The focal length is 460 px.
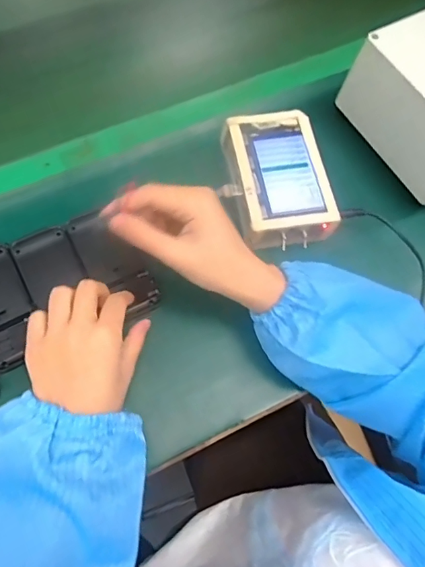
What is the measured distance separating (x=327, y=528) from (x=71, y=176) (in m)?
0.422

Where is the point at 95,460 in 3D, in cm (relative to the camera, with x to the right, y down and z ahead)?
(-8.8, 12.9, 33.2)

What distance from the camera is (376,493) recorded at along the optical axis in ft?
1.094

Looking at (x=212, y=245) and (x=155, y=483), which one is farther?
(x=155, y=483)

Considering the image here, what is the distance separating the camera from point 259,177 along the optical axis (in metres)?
0.461

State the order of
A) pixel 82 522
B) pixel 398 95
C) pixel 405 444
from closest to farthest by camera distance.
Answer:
pixel 82 522
pixel 405 444
pixel 398 95

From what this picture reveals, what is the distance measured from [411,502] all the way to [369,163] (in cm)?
34.9

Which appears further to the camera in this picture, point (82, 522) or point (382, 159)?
point (382, 159)

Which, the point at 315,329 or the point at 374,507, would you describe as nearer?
the point at 374,507

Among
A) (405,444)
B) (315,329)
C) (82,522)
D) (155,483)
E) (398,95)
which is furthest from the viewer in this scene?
(155,483)

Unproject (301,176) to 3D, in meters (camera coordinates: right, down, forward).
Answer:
(0.087, -0.109, 0.467)

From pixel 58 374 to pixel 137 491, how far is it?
0.106m

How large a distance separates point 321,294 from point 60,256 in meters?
0.243

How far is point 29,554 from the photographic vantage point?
11.95 inches

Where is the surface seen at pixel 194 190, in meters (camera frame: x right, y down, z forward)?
(-0.016, -0.075, 0.365)

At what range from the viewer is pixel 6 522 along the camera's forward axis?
307 mm

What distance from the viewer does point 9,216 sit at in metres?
0.492

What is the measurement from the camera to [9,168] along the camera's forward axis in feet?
1.582

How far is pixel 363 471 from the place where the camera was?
0.376 meters

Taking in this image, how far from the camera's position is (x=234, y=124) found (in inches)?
18.77

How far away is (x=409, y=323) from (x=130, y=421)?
0.819 feet

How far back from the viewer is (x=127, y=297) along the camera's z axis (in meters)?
0.401

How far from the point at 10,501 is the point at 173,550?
8.74 inches
